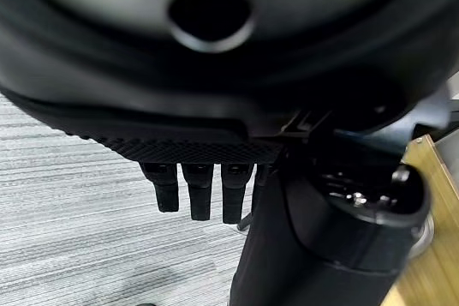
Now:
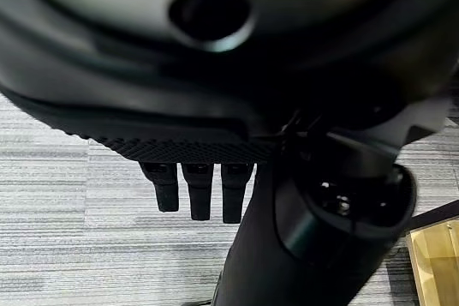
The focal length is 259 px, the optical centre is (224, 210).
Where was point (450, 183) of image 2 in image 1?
hidden
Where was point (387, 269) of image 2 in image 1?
hidden
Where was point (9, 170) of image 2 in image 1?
out of view
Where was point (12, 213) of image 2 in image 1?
out of view
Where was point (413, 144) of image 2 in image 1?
hidden
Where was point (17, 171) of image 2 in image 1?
out of view
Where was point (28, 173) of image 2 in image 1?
out of view
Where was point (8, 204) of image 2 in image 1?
out of view
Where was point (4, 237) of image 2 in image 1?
out of view
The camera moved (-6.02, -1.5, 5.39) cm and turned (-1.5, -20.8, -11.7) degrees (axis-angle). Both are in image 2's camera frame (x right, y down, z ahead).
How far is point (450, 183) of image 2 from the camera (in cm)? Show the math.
In image 1: hidden, so can't triangulate
Depth by eye: about 61.8 cm
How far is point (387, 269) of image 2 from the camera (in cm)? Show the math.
In image 1: hidden, so can't triangulate
Depth by eye: about 55.6 cm
